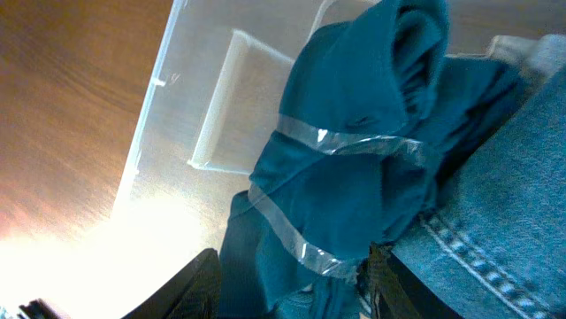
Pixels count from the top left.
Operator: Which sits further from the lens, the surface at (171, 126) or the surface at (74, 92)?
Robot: My answer is the surface at (74, 92).
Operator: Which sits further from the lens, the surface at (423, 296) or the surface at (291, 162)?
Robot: My answer is the surface at (291, 162).
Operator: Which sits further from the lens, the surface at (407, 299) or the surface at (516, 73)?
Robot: My answer is the surface at (516, 73).
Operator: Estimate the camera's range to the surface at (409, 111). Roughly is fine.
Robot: Roughly 14 centimeters from the viewpoint.
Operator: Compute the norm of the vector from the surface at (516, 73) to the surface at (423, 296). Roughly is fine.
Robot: Roughly 14 centimeters in a straight line.
